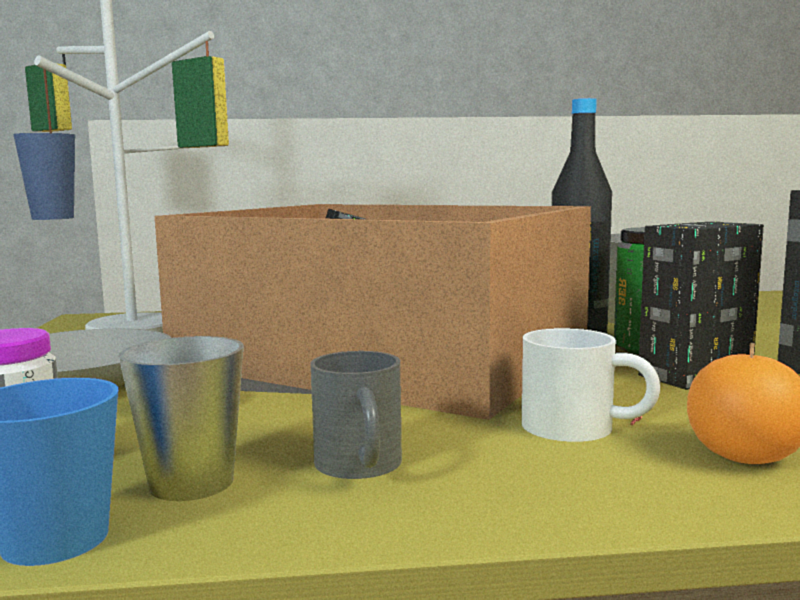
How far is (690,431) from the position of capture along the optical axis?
0.589 metres

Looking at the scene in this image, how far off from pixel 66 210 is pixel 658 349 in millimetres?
740

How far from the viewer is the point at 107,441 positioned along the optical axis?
41.4cm

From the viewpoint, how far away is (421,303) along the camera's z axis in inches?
25.08

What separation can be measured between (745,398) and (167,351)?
1.338ft

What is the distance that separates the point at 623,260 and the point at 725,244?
0.493 feet

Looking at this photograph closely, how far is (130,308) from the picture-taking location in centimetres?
100.7

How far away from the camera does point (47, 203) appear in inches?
35.85

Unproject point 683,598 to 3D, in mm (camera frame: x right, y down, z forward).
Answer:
(618, 651, 1562)

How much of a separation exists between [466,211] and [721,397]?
473 millimetres

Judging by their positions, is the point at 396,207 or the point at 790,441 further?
the point at 396,207

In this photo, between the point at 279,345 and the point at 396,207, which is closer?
the point at 279,345

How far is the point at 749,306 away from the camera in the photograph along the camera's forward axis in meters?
0.727

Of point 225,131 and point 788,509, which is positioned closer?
point 788,509

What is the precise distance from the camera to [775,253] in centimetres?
151.8

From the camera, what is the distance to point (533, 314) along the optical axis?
70.0cm

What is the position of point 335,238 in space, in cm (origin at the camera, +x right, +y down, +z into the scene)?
(-6.1, -5.8, 67.3)
